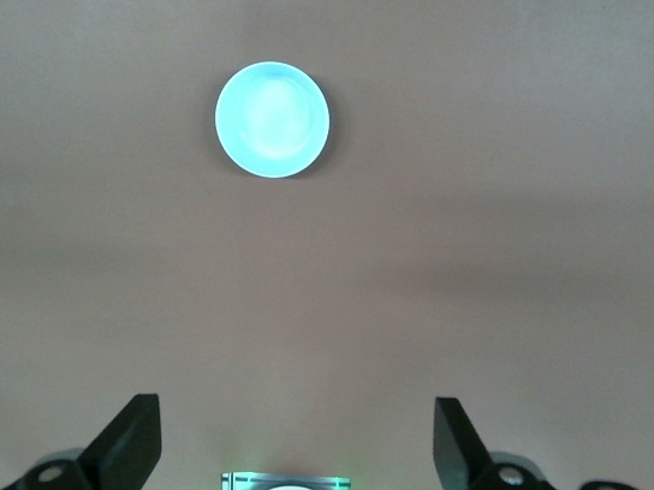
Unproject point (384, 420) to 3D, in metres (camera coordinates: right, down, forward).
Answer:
(0.082, 0.252, 0.666)

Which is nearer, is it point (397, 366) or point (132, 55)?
point (132, 55)

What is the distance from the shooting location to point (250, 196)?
1.829ft

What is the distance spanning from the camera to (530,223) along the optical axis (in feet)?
1.88

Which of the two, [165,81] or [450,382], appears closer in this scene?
[165,81]

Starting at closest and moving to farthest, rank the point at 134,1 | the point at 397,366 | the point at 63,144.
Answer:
the point at 134,1, the point at 63,144, the point at 397,366

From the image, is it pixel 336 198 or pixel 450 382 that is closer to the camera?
pixel 336 198

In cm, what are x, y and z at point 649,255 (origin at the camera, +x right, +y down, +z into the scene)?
(41.4, 1.3, 58.7)

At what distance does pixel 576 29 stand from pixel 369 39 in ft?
0.75

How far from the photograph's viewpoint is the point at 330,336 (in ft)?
2.03

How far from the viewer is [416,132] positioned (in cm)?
53.6

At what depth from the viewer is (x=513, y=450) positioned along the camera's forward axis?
2.255 ft

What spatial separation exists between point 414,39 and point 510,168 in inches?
7.41

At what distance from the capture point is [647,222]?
57.3cm

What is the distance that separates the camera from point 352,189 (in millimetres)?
556

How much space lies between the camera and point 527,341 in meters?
0.63

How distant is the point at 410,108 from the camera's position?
1.727 ft

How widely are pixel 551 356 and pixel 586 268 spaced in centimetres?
13.2

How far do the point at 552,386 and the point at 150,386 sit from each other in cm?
56.0

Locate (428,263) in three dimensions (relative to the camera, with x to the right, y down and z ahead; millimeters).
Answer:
(128, 24, 588)

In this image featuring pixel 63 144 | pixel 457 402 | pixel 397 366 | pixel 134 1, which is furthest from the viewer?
pixel 397 366

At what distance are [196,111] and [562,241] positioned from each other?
0.47m

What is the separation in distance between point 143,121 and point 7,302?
0.30 metres
